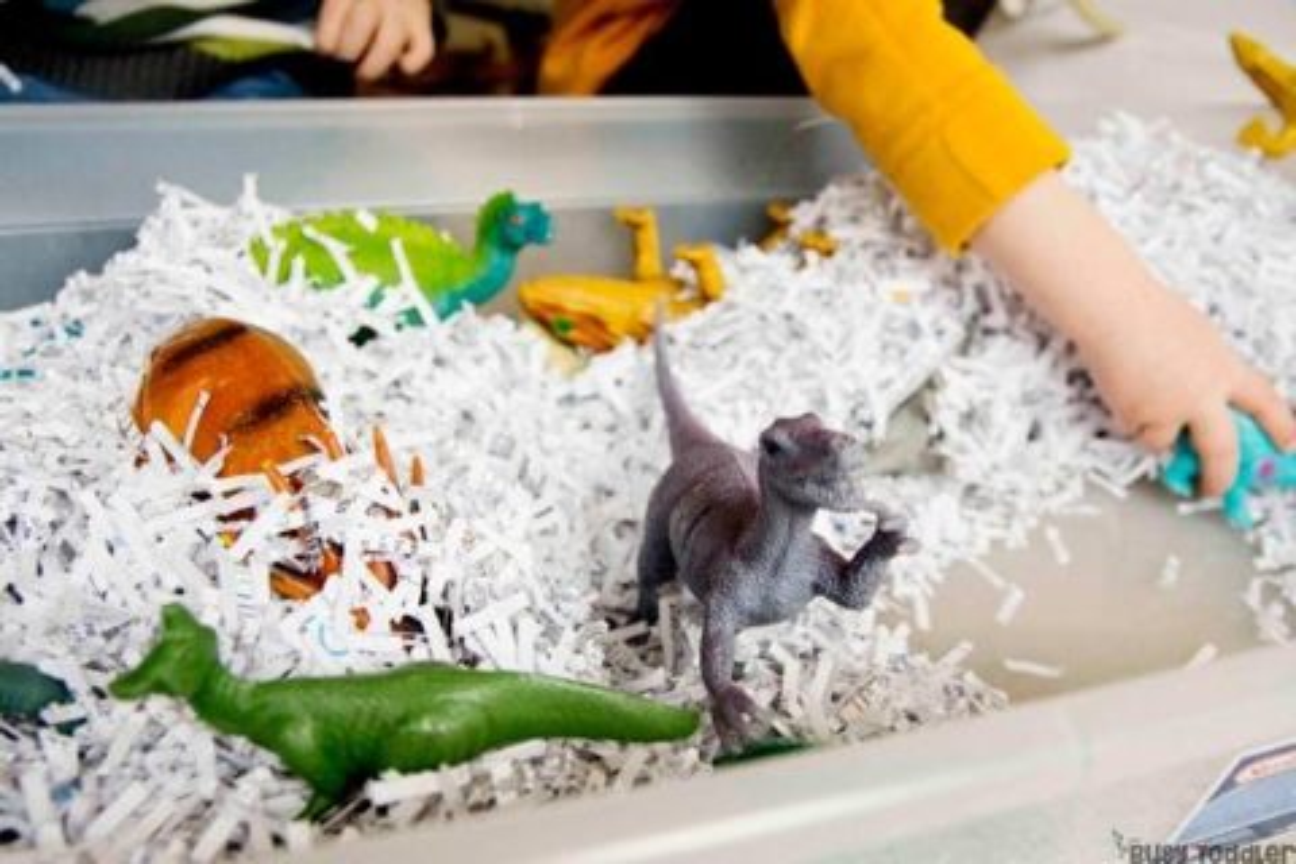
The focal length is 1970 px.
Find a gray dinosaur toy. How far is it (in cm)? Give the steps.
Location: (757, 533)
Edge pixels: (741, 743), (778, 419)
Size in the image = sqrt((778 - 741)^2 + (743 - 419)^2) = 326 px
Actual size: about 9.1 cm
Depth = focal length * actual size / size in the image = 1970 * 9.1 / 326 = 55.0 cm
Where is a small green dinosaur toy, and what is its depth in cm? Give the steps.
Location: (387, 714)
Edge pixels: (112, 687), (695, 730)
Size in the image = sqrt((695 - 112)^2 + (730 - 687)^2) = 585 px
Actual size: about 14.5 cm
Depth = focal length * actual size / size in the image = 1970 * 14.5 / 585 = 48.8 cm
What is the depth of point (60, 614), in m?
0.542
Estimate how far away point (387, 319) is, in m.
0.690
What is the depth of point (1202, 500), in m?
0.739
